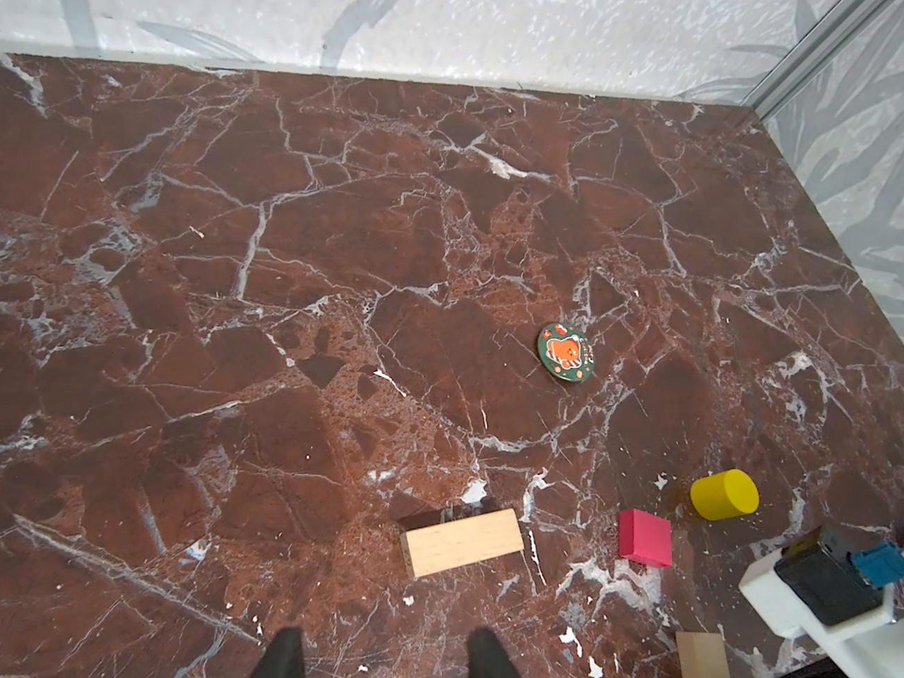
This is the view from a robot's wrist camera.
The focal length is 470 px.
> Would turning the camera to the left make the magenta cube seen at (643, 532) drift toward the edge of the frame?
yes
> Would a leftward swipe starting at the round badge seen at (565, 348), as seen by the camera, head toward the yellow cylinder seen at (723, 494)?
no
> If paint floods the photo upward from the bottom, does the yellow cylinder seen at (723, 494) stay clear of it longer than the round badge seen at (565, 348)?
no
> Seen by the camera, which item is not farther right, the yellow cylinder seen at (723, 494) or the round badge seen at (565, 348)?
the round badge
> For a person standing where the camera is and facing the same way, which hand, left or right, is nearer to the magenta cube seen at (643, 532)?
right
